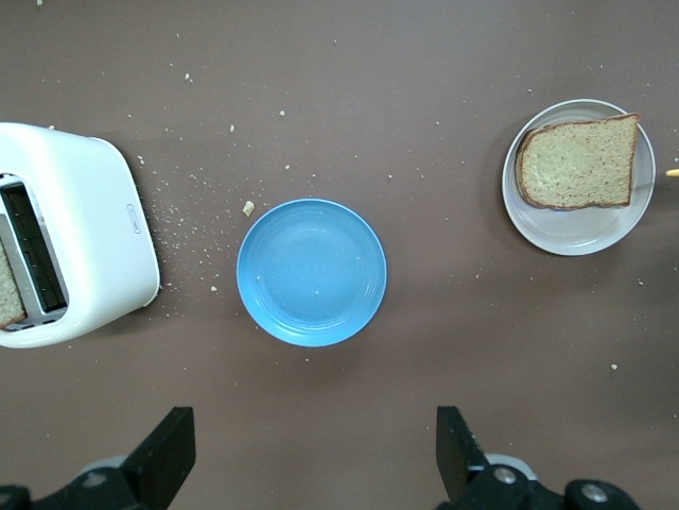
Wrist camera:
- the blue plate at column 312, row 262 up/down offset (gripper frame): 0.9 inches up.
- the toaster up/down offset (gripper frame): 2.8 inches up.
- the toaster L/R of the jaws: Left.
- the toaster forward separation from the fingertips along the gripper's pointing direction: 9.8 inches.
